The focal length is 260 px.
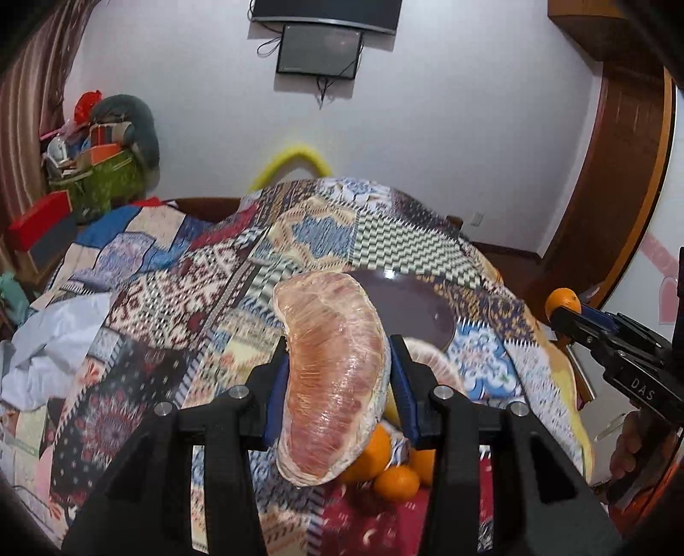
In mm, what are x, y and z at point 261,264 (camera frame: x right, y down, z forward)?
(-125, -18, 396)

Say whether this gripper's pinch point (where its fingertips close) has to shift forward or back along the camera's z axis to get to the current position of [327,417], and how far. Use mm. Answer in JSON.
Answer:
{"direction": "back", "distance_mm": 47}

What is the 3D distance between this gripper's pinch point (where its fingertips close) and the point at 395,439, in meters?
0.15

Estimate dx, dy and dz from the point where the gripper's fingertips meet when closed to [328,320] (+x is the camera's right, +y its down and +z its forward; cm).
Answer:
(-0.6, -1.6, -2.2)

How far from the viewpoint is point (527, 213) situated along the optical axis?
167.0cm

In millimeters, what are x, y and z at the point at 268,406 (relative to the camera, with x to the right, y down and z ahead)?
(-23, 41, 74)

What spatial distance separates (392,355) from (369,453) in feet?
0.39

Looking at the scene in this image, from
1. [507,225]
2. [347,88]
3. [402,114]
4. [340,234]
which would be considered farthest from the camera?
[507,225]

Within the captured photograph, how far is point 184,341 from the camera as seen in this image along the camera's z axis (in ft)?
0.82

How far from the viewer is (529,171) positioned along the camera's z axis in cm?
143.7

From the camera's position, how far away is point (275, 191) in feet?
2.26

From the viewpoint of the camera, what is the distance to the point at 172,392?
0.19 m

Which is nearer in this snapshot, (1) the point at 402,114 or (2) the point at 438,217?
(2) the point at 438,217

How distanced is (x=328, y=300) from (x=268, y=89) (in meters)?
1.41

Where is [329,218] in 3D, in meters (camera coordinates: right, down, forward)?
(-0.028, -0.120, 0.546)

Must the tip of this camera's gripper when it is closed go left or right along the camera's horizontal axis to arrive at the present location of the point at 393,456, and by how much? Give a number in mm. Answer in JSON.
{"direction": "right", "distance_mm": 45}

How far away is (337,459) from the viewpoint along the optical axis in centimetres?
7.8

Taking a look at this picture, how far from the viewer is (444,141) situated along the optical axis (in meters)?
1.32

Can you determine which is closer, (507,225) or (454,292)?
(454,292)

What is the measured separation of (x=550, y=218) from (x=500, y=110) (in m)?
1.12

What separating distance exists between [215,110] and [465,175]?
1.53 meters

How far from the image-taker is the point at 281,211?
58.3 cm

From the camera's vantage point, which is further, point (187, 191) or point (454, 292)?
point (187, 191)

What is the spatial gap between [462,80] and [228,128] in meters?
1.34

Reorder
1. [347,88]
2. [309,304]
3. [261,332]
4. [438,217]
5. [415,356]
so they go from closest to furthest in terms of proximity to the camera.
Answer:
[309,304]
[415,356]
[261,332]
[438,217]
[347,88]

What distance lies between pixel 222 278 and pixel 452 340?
312 mm

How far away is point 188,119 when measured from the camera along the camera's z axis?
1079mm
